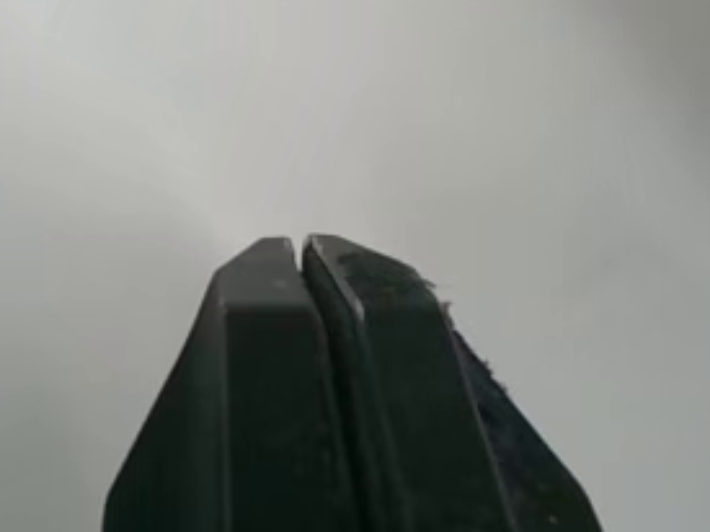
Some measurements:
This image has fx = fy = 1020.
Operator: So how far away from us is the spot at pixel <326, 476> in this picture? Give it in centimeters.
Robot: Roughly 6.4 centimeters
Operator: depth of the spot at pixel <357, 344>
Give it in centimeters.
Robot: Roughly 7.2 centimeters
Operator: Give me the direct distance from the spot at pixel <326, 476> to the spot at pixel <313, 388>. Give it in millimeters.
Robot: Roughly 7 millimeters
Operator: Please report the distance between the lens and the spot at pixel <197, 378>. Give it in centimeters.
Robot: Roughly 7.2 centimeters
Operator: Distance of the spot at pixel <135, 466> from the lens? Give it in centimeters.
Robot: Roughly 7.0 centimeters
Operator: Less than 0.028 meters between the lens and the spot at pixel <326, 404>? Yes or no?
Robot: No
